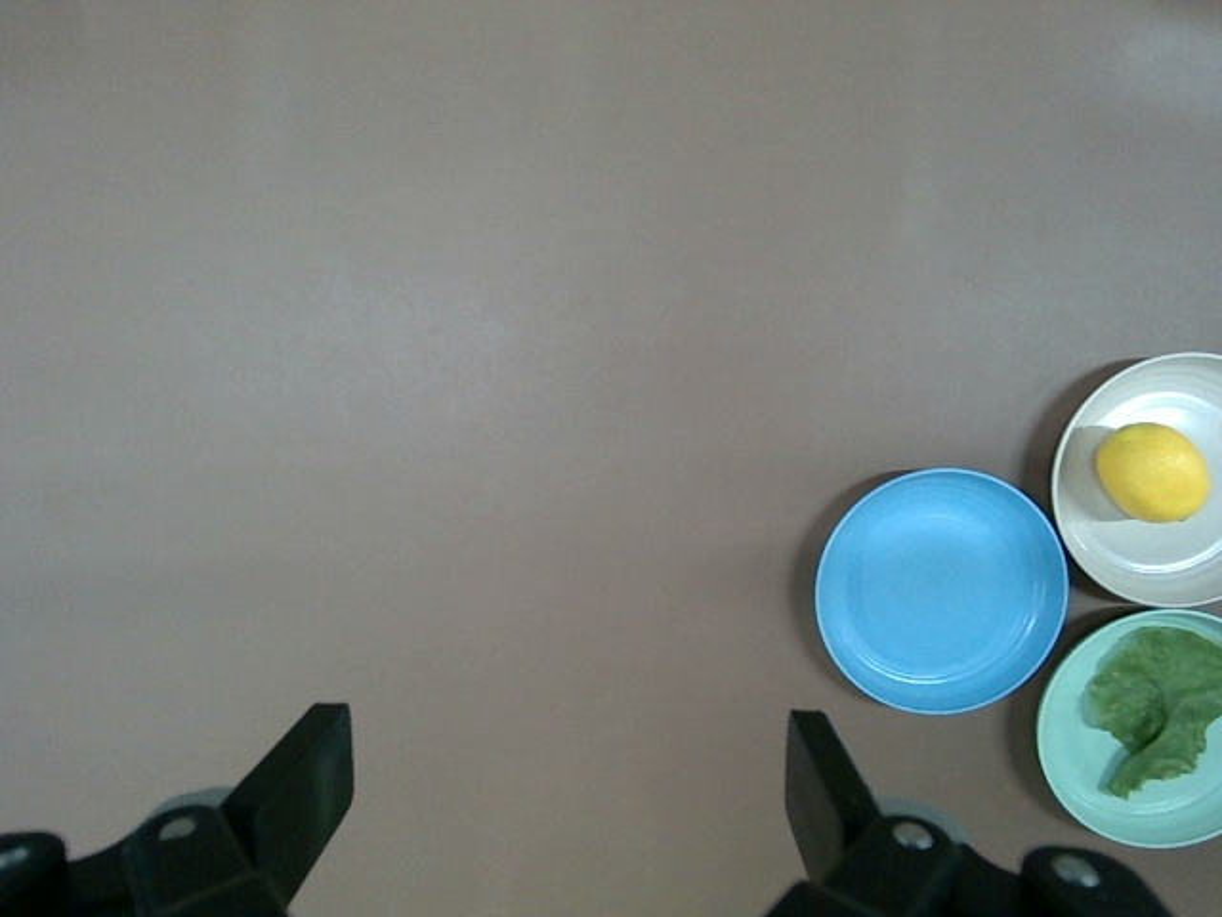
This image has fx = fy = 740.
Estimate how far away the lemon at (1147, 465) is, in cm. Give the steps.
Real span: about 7.7 cm
Edges: (1120, 428), (1187, 518)
Apparent span = sqrt((1187 - 1120)^2 + (518 - 428)^2) = 112 px
Depth = focal length * real span / apparent span = 740 * 7.7 / 112 = 50.9 cm
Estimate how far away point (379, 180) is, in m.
0.588
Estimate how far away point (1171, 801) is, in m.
0.590
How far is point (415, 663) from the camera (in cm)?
62.0
